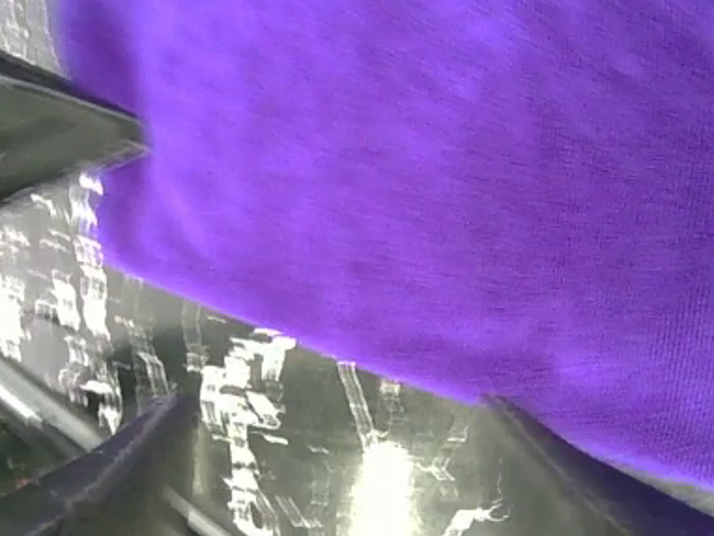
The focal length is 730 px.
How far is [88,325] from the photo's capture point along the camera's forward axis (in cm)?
42.7

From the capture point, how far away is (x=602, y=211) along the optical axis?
201 mm

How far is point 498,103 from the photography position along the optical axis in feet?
0.703

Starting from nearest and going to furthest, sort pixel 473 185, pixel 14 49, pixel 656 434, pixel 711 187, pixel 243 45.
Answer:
pixel 711 187, pixel 656 434, pixel 473 185, pixel 243 45, pixel 14 49

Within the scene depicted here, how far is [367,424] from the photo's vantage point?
287 mm

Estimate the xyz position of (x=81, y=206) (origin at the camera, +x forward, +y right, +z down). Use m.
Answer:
(0.399, -0.151, -0.033)

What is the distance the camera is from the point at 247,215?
0.945 feet

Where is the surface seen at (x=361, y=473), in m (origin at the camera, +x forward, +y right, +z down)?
(0.296, 0.002, 0.084)

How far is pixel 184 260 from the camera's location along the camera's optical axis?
31.8 cm

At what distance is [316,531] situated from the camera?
325mm

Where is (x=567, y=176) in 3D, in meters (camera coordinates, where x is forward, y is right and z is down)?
(0.205, 0.058, -0.025)

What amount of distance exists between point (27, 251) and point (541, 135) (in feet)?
1.185

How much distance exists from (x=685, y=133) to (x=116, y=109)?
22.5 cm

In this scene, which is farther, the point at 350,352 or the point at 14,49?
the point at 14,49

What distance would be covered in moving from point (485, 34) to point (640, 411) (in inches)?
4.54

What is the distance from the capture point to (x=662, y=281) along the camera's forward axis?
0.636 ft

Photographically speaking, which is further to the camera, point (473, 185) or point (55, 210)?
point (55, 210)

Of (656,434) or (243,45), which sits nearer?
(656,434)

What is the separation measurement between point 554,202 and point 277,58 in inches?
4.49

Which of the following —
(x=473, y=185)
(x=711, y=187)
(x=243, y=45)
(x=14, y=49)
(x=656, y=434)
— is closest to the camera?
(x=711, y=187)

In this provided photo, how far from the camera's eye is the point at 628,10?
0.609 ft

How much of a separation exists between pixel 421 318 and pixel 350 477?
3.62 inches

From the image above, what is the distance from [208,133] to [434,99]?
4.10 inches
